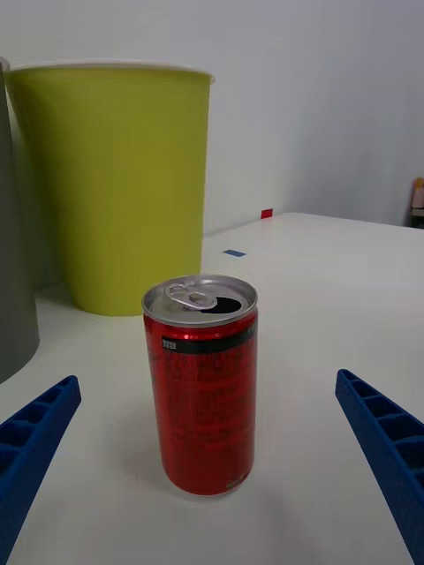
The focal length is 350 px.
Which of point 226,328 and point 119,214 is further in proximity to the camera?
point 119,214

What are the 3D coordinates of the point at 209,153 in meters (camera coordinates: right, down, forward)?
(-0.002, -0.228, 0.602)

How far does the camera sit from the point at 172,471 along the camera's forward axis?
0.580ft

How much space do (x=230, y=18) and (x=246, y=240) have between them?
360 millimetres

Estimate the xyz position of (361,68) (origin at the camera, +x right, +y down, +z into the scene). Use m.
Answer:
(0.382, -0.547, 0.870)

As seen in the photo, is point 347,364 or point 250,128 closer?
point 347,364

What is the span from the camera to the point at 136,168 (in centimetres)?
30.5

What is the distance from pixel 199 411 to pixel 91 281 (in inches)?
9.55

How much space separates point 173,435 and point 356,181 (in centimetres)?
103.9

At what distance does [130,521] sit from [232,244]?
0.475 m

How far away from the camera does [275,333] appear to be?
32.6 cm

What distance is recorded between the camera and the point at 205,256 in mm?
544

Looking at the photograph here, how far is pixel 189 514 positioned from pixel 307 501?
0.059 metres

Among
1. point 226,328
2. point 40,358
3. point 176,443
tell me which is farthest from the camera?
point 40,358

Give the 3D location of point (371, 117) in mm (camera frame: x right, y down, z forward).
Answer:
(456, -474, 978)

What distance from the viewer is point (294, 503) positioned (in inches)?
6.75

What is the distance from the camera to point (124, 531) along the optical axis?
162 mm

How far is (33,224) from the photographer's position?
0.415 m

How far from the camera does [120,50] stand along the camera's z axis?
0.447 meters

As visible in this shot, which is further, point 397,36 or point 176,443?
point 397,36

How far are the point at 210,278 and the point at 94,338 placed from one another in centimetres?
19.2

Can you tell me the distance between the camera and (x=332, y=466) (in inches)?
7.50

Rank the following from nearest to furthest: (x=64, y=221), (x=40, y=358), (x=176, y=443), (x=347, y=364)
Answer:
1. (x=176, y=443)
2. (x=347, y=364)
3. (x=40, y=358)
4. (x=64, y=221)
